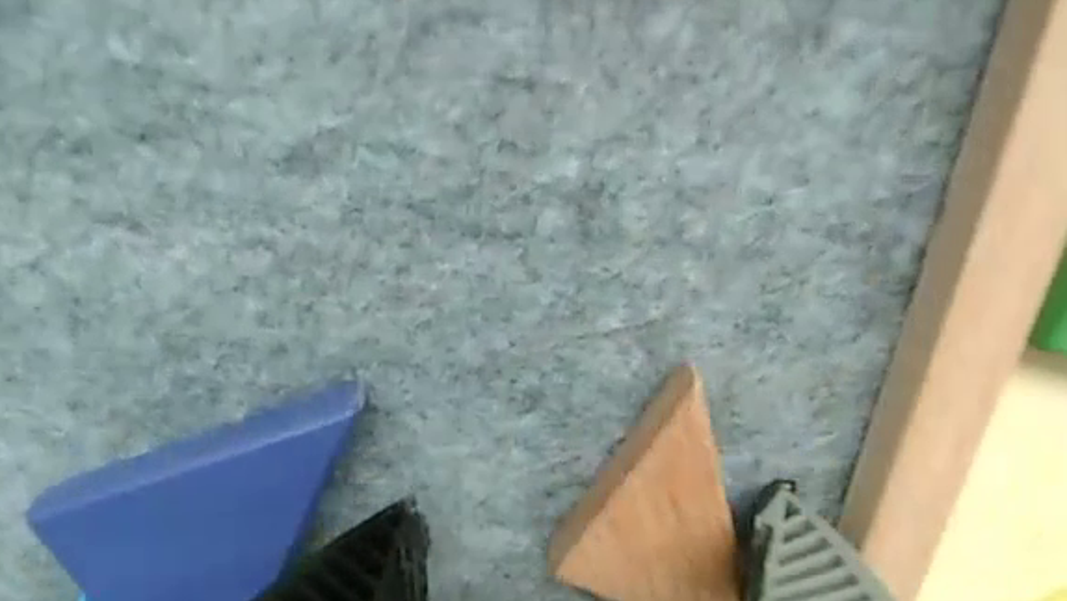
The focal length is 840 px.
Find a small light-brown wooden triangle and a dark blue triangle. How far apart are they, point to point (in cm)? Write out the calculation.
Small light-brown wooden triangle: pixel (647, 540), depth ≈ 11.3 cm
Dark blue triangle: pixel (171, 534), depth ≈ 11.1 cm
Offset across the image ≈ 6.3 cm
Depth offset = 11.3 - 11.1 = 0.2 cm
Distance = sqrt(offset across the image^2 + depth offset^2) = sqrt(6.3^2 + 0.2^2) = 6.3 cm
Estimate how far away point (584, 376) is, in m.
0.109
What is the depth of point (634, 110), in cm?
9.4
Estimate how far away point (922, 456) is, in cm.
10.4
